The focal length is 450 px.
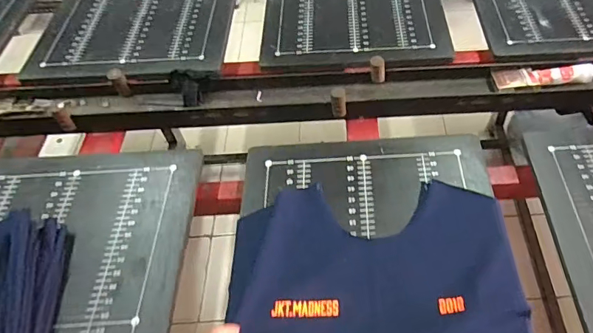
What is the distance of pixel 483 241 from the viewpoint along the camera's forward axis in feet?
2.067

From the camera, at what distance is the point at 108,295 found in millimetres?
699

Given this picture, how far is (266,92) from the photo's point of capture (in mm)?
912

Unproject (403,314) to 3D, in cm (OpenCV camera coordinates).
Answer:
(14.7, 20.1, 61.0)

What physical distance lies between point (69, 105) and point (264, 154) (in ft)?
1.335

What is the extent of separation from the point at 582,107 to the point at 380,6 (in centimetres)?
49.4

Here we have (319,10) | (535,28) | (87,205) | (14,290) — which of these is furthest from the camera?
(319,10)

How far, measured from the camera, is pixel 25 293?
2.207 ft

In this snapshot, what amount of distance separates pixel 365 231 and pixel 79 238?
1.433ft

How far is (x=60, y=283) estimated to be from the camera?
2.345ft

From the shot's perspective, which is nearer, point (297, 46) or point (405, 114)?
point (405, 114)

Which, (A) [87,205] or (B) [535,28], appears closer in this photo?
(A) [87,205]

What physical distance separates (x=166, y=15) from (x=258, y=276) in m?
0.706

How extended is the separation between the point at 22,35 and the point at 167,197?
0.635 metres

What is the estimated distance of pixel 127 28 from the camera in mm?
1089

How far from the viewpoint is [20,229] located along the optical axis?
0.724 m

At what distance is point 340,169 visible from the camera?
76.1cm

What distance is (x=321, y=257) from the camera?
26.62 inches

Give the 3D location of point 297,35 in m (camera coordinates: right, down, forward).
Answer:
(0.006, -0.285, 0.988)

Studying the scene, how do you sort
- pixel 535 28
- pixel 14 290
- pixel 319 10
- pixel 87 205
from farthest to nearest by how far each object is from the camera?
pixel 319 10 → pixel 535 28 → pixel 87 205 → pixel 14 290

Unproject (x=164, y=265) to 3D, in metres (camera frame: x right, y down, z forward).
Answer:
(-0.187, 0.143, 0.710)

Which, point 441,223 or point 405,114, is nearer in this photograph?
point 441,223

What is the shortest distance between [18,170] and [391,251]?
664 mm
